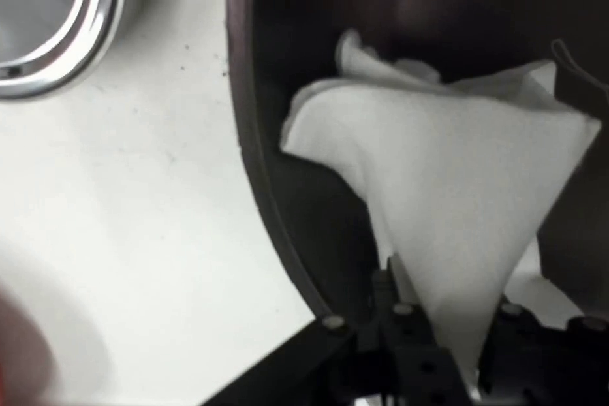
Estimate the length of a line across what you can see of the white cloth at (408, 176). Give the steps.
Physical span ≈ 8.5 cm
Edge pixels: (287, 118), (534, 237)
Span in the image = sqrt((534 - 287)^2 + (237 - 118)^2) = 274 px
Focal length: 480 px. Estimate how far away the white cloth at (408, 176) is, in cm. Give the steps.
Depth = focal length * physical span / span in the image = 480 * 8.5 / 274 = 14.9 cm
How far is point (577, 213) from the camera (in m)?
0.200
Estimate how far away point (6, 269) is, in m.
0.252
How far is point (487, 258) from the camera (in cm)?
13.9
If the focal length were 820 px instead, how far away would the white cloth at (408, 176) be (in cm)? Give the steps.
Depth = focal length * physical span / span in the image = 820 * 8.5 / 274 = 25.4 cm
